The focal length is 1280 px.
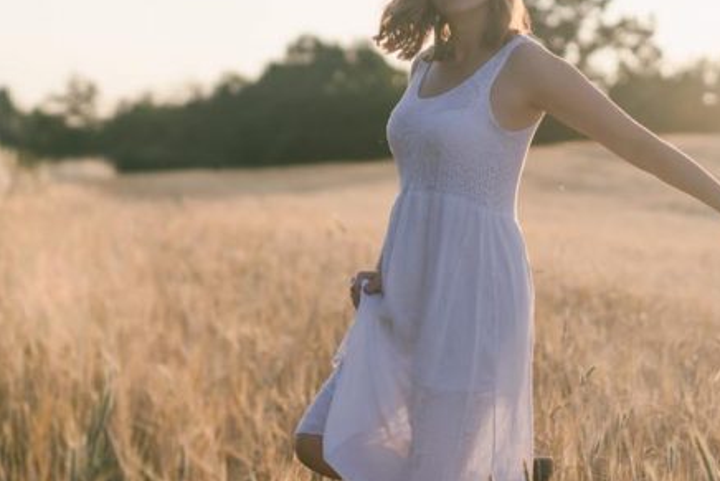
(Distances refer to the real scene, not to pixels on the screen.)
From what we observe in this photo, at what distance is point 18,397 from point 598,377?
2905mm

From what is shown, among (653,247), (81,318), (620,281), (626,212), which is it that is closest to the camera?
(81,318)

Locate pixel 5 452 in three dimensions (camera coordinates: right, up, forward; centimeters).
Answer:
(-152, -90, 588)

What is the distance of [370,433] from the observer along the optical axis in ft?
12.2

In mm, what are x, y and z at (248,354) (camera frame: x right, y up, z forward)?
(-578, -593, 6987)

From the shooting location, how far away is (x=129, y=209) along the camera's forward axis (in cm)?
2405

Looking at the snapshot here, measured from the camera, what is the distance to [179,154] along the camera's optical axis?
62.7 meters

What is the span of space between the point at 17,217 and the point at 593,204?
13.4m

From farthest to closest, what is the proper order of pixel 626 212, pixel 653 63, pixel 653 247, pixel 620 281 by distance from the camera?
pixel 653 63 → pixel 626 212 → pixel 653 247 → pixel 620 281

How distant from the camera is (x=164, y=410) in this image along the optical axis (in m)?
6.00

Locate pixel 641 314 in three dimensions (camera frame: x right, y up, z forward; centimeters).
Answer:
(177, -47, 804)

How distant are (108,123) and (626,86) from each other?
90.2ft

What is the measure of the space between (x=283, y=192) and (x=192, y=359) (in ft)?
90.8

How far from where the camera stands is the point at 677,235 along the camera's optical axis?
1673 centimetres

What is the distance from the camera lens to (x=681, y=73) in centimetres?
5154

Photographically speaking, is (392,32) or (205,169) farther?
(205,169)

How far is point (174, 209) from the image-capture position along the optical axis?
2427 cm

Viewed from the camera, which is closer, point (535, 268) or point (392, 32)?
point (392, 32)

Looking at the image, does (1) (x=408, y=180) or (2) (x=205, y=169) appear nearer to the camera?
(1) (x=408, y=180)

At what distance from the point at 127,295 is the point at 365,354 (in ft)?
20.1

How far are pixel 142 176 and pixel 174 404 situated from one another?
4533cm

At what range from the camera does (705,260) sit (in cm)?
1193

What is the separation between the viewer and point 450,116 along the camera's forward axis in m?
3.65
